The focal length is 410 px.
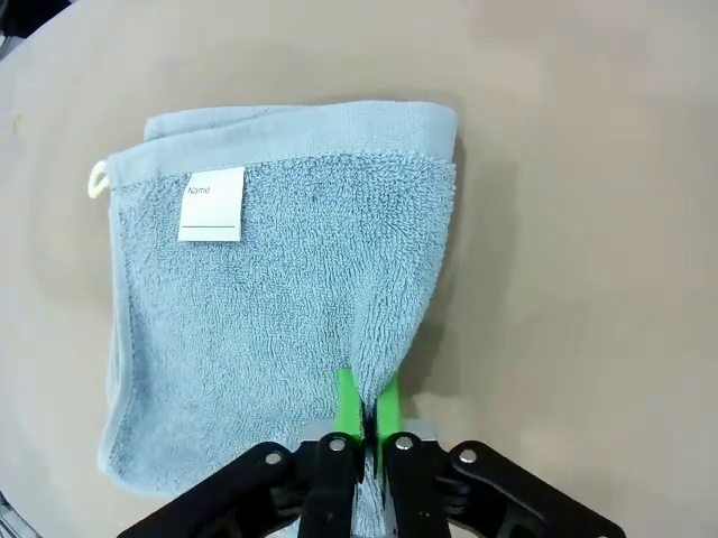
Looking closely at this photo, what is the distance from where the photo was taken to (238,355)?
0.158 m

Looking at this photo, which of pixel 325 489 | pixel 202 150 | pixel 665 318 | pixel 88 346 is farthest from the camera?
pixel 88 346

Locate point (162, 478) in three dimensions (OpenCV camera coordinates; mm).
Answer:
(-93, 95, 158)

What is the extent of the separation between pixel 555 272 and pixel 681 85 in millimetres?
98

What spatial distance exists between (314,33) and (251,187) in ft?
0.258

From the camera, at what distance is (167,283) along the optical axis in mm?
165

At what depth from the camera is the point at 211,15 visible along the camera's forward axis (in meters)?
0.176

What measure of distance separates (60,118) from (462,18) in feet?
0.914

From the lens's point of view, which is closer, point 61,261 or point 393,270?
point 393,270

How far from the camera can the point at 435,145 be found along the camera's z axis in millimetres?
127

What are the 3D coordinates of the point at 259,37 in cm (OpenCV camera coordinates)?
(-4.9, -11.5, 16.8)

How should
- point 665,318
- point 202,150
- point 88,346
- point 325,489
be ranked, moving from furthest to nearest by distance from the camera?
point 88,346 → point 202,150 → point 665,318 → point 325,489

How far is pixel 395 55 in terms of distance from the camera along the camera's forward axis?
149mm

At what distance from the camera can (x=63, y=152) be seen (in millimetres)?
225

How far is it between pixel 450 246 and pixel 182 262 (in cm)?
11.1

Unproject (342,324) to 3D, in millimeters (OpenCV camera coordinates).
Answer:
(-7, 17, 144)

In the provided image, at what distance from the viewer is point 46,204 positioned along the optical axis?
23.7 cm

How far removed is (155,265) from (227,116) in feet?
0.241

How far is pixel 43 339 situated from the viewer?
0.256 metres

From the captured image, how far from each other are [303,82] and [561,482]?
0.208 metres

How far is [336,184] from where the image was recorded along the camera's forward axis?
0.453ft

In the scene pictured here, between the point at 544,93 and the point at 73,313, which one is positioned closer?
the point at 544,93

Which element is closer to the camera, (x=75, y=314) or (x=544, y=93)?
(x=544, y=93)
